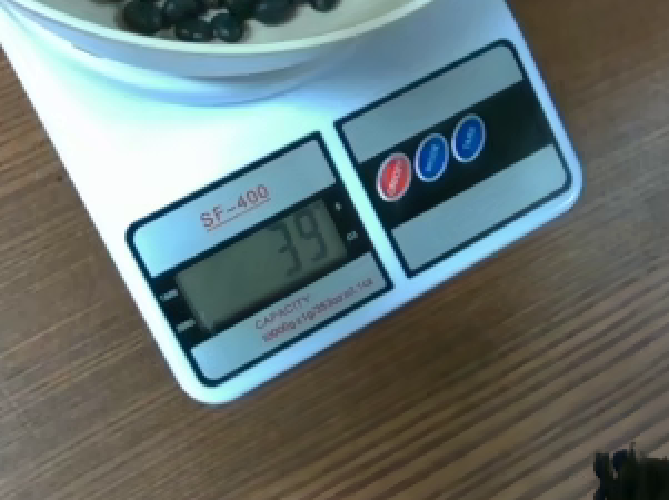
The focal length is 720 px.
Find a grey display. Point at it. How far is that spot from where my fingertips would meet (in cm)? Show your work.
Where the fingertips would meet: pixel (279, 488), depth ≈ 9.5 cm
Grey display: pixel (272, 263), depth ≈ 22.5 cm
Forward = object depth − fingertip depth = 22.5 − 9.5 = 13.0 cm
Right of the fingertips ≈ -0.3 cm
Down from the fingertips ≈ -2.4 cm
Total distance = √(forward² + right² + down²) = √(13.0² + (-0.3)² + (-2.4)²) = 13.2 cm
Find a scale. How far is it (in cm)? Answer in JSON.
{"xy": [292, 207], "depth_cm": 22.5}
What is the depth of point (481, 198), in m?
0.238
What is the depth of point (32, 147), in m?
0.235
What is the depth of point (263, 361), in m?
0.224
